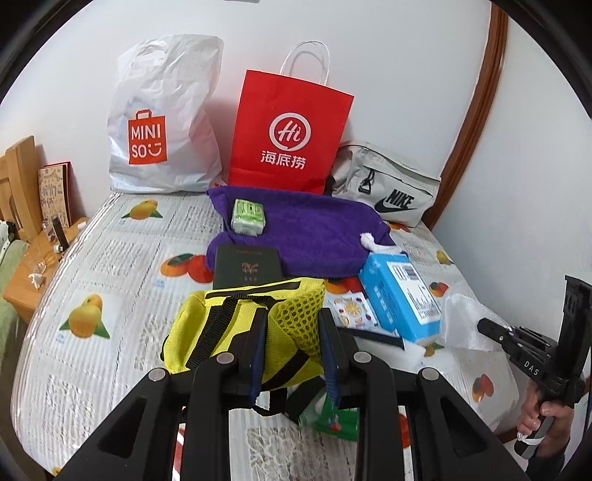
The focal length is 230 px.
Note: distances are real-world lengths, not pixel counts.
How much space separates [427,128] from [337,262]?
1.978ft

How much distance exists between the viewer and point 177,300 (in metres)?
0.259

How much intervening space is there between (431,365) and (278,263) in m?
0.284

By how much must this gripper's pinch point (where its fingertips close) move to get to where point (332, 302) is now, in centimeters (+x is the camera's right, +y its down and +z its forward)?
(5.9, 3.3, 19.6)

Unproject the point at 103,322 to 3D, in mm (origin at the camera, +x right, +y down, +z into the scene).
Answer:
(-229, 80, 196)

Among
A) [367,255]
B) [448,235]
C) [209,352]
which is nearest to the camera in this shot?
[209,352]

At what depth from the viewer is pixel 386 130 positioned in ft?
1.824

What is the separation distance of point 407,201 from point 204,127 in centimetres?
52.6

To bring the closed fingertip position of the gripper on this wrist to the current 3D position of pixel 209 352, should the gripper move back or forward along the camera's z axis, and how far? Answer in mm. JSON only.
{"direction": "back", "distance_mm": 26}

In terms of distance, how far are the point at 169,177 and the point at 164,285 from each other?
0.747 feet

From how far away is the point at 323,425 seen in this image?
0.169 metres

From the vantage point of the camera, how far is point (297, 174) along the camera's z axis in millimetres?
489

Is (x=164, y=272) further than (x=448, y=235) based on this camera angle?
No

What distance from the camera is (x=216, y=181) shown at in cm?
47.2

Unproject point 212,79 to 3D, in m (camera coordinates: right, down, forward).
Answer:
(-0.142, -0.314, 0.294)

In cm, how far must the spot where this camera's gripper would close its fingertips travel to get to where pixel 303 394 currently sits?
12.2

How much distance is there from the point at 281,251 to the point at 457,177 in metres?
0.731

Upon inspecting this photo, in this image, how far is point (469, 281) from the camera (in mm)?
601

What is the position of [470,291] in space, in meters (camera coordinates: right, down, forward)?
(0.481, 0.092, 0.469)

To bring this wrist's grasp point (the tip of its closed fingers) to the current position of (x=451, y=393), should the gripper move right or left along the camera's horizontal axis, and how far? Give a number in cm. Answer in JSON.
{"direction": "right", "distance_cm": 5.1}

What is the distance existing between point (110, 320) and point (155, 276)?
0.092 meters

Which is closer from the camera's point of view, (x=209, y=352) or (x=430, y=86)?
(x=209, y=352)

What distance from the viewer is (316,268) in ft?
1.092

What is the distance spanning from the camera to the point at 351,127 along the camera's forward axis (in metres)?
0.542

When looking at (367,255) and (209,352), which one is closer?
(209,352)

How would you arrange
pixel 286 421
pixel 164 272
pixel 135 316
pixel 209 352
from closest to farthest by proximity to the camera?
pixel 209 352
pixel 286 421
pixel 135 316
pixel 164 272

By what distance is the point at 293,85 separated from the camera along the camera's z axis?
35.3 cm
